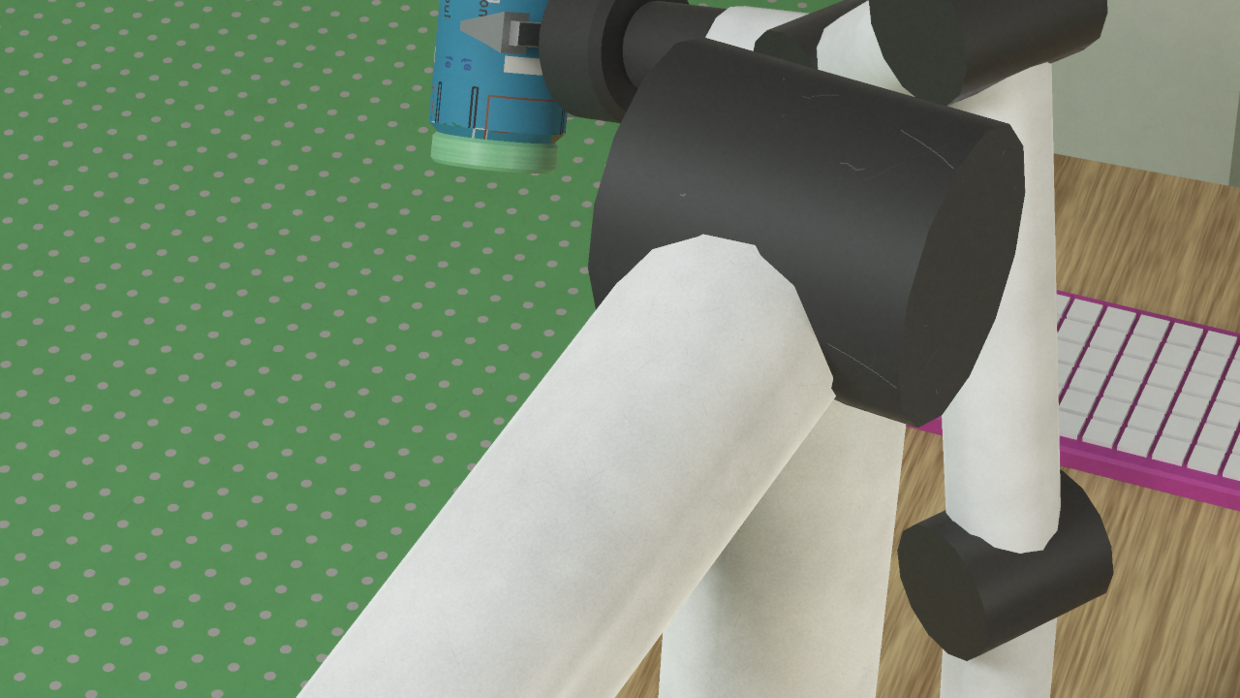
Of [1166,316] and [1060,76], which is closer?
[1166,316]

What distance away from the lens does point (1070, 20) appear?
4.358 feet

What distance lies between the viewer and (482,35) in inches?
65.99

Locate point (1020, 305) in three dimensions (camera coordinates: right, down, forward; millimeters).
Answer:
(162, -17, 1394)

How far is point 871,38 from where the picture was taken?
143.5 cm

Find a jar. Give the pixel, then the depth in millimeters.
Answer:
(491, 97), 1695 millimeters

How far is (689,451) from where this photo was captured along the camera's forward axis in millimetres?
985

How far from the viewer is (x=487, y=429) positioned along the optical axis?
2.85m

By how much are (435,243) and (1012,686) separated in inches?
62.82

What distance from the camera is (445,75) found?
1708mm

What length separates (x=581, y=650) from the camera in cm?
96.6

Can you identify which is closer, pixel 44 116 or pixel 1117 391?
pixel 1117 391

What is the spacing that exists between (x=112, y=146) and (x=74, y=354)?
300mm

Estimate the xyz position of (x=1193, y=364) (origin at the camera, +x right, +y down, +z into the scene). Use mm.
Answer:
(310, 9, 1864)

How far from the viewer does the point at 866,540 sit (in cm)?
107.9

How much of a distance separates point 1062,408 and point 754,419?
0.87 metres

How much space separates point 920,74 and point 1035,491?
20.7 cm
